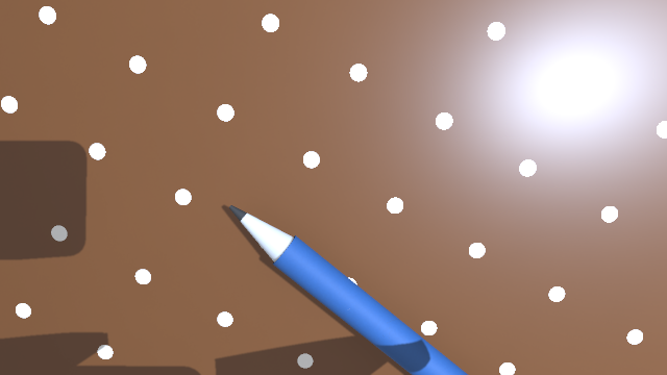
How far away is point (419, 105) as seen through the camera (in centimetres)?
13.9

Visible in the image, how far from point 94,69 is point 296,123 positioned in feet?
0.241

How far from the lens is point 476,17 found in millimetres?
135

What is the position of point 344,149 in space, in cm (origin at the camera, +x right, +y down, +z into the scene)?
(0.4, -1.4, 14.2)

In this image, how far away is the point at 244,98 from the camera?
140mm

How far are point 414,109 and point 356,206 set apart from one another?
4.0 cm

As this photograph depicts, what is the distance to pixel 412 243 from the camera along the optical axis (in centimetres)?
14.6

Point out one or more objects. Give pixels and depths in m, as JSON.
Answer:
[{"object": "marker", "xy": [348, 300], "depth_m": 0.136}]

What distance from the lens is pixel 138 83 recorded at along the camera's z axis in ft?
0.459

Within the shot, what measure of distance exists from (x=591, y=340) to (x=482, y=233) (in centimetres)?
5.9

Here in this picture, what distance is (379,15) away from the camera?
13.6 cm

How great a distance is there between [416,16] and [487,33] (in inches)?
0.99

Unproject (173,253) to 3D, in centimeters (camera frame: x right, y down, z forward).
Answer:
(-6.0, 2.5, 14.8)

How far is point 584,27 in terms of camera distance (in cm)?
13.5

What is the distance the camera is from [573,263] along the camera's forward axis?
146 mm
